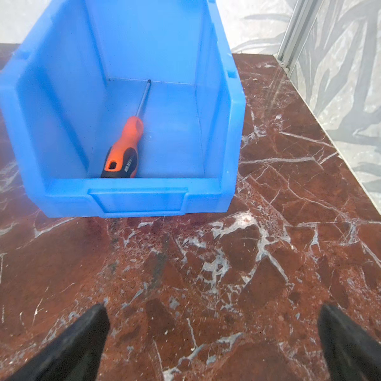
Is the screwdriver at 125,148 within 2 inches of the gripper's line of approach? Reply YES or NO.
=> NO
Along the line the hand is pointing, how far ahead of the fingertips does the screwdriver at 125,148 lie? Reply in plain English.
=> 5.8 inches forward.
